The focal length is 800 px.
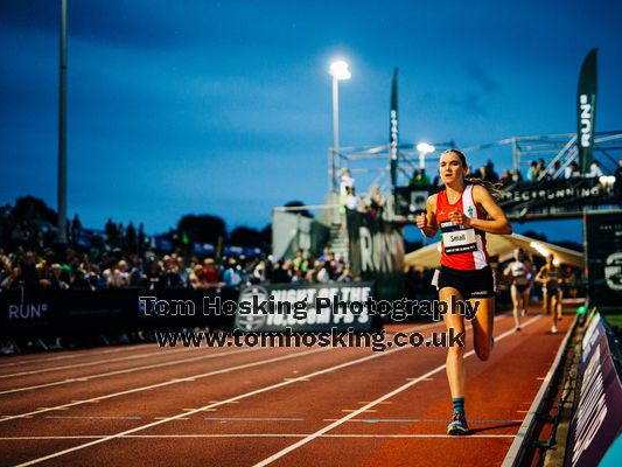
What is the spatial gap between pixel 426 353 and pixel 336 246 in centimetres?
1688

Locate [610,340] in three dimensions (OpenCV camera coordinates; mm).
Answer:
(2537, 903, 6807)

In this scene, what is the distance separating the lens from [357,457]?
6090 mm

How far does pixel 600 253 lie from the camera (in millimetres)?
24131

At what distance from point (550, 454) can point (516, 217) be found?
25.4m

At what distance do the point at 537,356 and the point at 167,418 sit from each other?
781 cm

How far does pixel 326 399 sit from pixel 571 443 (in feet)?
14.0

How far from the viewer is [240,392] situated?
1001 cm

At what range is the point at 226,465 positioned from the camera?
232 inches

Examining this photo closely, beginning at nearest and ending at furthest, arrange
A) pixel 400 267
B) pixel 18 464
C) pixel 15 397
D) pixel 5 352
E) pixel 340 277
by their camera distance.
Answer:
pixel 18 464, pixel 15 397, pixel 5 352, pixel 340 277, pixel 400 267

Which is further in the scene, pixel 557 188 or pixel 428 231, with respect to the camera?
pixel 557 188

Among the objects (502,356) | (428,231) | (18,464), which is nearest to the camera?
(18,464)

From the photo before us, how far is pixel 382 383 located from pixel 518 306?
11.0m

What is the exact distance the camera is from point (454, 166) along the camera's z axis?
693 centimetres

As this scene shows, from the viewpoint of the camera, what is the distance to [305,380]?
36.9 ft

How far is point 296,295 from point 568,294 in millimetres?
26263

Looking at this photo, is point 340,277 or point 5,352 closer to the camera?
point 5,352

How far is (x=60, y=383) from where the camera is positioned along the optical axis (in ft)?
37.1

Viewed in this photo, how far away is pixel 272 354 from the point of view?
1565 centimetres

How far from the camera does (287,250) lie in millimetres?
28093

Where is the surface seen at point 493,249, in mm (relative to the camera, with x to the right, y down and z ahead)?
(9017, 781, 39850)

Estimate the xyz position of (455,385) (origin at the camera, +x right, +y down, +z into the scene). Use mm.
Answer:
(1204, 1267, 6692)

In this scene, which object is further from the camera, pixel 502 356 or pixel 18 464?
pixel 502 356
